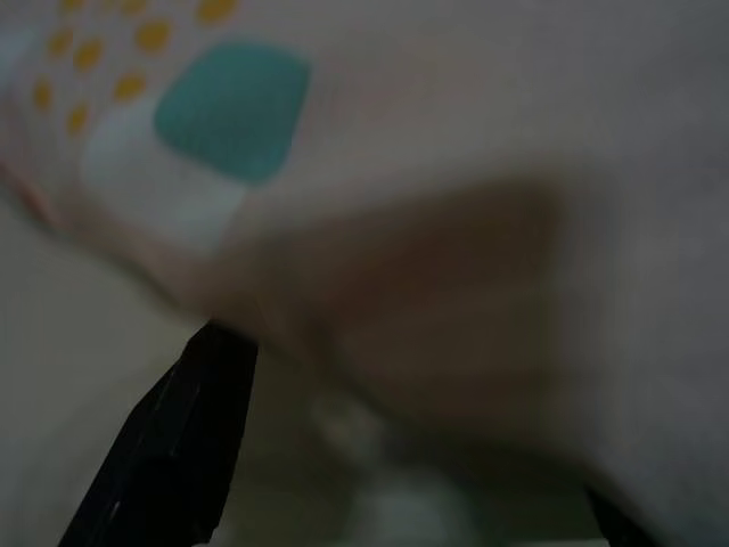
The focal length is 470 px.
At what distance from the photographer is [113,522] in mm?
63

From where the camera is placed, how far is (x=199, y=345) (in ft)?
0.283

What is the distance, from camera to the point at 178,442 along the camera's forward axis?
69 mm

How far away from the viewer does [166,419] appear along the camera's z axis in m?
0.073

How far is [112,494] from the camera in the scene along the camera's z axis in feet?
0.213
